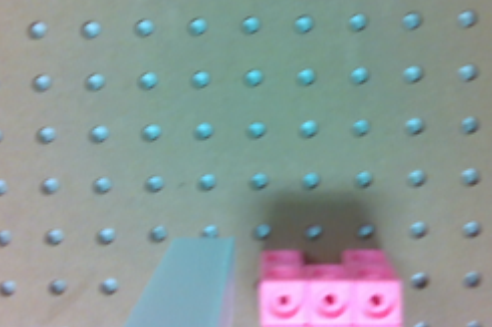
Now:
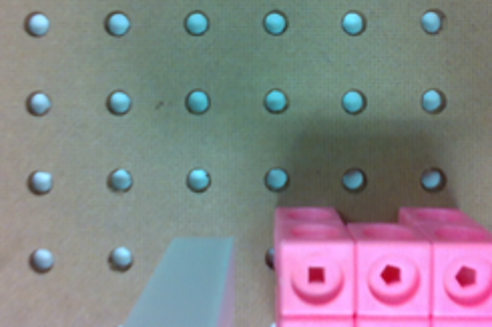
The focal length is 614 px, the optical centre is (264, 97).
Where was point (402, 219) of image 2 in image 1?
[344, 259]
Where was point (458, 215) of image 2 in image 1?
[381, 255]
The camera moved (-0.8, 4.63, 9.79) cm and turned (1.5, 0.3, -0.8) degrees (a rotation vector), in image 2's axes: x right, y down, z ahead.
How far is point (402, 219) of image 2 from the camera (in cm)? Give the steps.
In image 1: (344, 259)
Lens distortion: small
Corrected for the turn = (344, 259) rotated by (-1.5, -0.3, 0.8) degrees = (339, 277)
Shift in x = 339 - 402 = -63 px
Pixels from centre = 339 - 264 = 75 px
Depth = (focal length × move right - pixels from centre × move ahead) / shift = (614 × (-0.8) - 75 × 9.79) / (-63) = (-491.2 - 734.25) / (-63) = -1225.45 / (-63) = 19.5 cm
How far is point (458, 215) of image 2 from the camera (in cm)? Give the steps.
In image 1: (381, 255)
Lens distortion: small
Corrected for the turn = (381, 255) rotated by (-1.5, -0.3, 0.8) degrees = (376, 274)
Shift in x = 376 - 458 = -82 px
Pixels from centre = 376 - 264 = 112 px
Depth = (focal length × move right - pixels from centre × move ahead) / shift = (614 × (-0.8) - 112 × 9.79) / (-82) = (-491.2 - 1096.48) / (-82) = -1587.68 / (-82) = 19.4 cm
